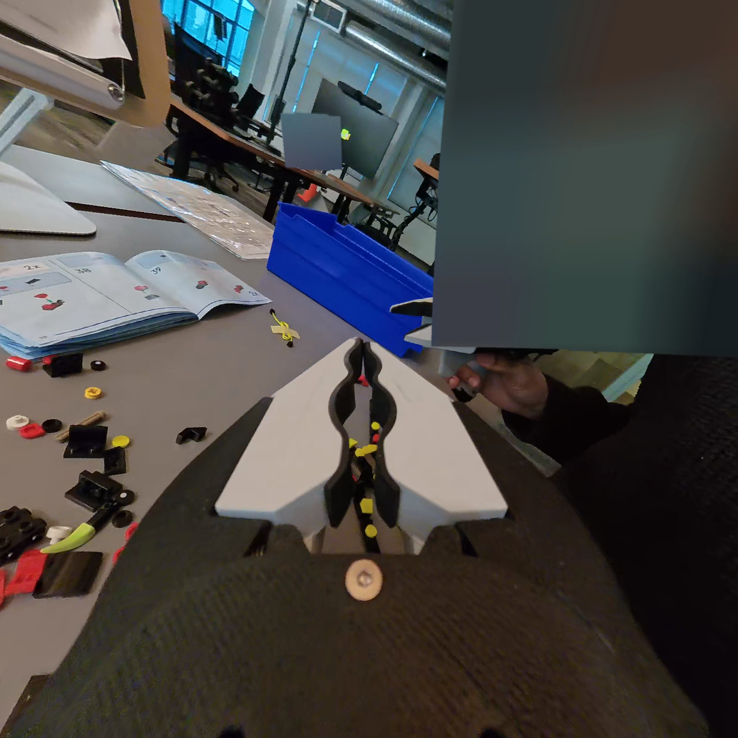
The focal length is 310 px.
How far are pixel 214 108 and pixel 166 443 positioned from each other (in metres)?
2.564

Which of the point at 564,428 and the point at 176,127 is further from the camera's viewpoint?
the point at 176,127

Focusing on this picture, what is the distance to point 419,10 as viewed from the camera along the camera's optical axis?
3969 millimetres

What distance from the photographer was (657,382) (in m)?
0.245

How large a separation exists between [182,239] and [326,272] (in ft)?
0.676

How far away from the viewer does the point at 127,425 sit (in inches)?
7.63

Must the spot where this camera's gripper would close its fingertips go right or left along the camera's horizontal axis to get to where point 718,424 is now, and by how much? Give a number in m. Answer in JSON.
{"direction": "right", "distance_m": 0.197}

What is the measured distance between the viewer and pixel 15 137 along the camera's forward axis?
0.291m

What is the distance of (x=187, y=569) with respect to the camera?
2.16 inches

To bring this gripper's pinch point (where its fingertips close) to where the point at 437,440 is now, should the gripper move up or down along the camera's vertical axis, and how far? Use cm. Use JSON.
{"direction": "down", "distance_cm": 3.3}

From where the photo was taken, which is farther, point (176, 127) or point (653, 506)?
point (176, 127)

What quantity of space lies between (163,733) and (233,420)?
0.216 m

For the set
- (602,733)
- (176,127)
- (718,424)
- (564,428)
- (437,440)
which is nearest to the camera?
(602,733)

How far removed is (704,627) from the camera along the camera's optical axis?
0.136m

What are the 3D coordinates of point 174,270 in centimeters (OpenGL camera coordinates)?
(-20.9, 10.6, -33.3)

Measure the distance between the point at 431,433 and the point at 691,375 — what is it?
24.0 centimetres

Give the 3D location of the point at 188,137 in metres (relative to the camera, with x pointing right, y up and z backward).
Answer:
(-1.165, 1.495, -1.995)

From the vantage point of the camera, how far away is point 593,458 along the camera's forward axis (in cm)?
26.6

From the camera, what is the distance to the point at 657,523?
0.178 metres

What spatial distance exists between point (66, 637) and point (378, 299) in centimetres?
41.7

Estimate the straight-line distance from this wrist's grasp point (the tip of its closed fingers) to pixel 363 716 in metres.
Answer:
0.128

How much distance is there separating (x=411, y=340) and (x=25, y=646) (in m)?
0.261

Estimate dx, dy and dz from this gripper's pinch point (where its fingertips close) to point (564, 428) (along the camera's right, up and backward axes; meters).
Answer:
(0.225, -0.082, -0.202)

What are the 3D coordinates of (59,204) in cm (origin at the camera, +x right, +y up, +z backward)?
(-34.4, 18.3, -34.4)

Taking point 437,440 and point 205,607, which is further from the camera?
point 437,440

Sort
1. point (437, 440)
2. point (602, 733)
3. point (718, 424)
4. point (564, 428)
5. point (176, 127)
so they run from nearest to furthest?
point (602, 733) < point (437, 440) < point (718, 424) < point (564, 428) < point (176, 127)

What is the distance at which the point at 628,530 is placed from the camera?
193mm
